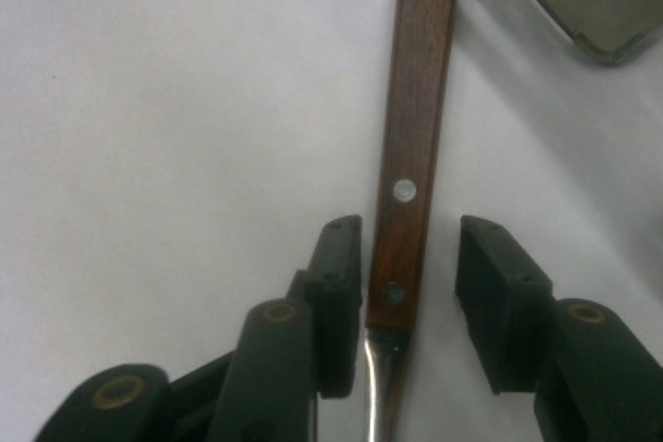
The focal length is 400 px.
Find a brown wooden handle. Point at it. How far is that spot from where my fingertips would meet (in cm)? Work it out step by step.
Where the fingertips would meet: at (406, 252), depth ≈ 11.2 cm
Brown wooden handle: at (411, 155), depth ≈ 9.5 cm
Forward = object depth − fingertip depth = 9.5 − 11.2 = -1.7 cm
Right of the fingertips ≈ 0.0 cm
Down from the fingertips ≈ -2.4 cm
Distance = √(forward² + right² + down²) = √((-1.7)² + 0.0² + (-2.4)²) = 2.9 cm
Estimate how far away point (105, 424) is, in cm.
4.9
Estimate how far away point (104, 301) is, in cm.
12.2
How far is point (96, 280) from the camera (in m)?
0.123
